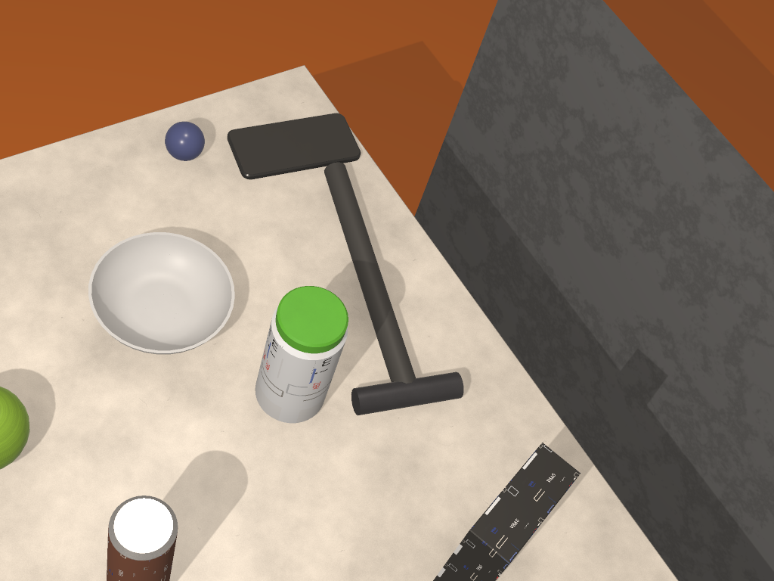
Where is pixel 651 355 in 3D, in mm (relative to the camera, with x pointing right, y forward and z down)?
(350, 1522, 85)

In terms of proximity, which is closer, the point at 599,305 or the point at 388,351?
the point at 388,351

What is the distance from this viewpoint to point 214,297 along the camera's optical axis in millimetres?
1160

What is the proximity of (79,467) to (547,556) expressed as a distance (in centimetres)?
44.5

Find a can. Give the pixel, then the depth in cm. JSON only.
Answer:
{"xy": [141, 540], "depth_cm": 88.5}

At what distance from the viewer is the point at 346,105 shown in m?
2.19

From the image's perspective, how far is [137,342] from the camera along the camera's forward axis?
111.6 centimetres

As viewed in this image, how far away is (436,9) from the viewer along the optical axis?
2.39m

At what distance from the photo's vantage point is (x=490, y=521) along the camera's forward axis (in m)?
0.91

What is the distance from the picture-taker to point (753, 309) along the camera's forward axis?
1.33m

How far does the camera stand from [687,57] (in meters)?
2.47

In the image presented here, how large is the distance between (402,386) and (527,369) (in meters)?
0.69

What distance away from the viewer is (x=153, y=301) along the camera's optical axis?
1154 mm

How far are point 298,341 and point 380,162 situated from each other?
3.832ft

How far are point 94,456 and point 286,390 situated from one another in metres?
0.19

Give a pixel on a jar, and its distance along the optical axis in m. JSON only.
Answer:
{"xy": [301, 353], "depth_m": 1.008}

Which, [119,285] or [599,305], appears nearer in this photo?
[119,285]

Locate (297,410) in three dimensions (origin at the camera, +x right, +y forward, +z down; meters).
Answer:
(-0.085, 1.089, 0.113)
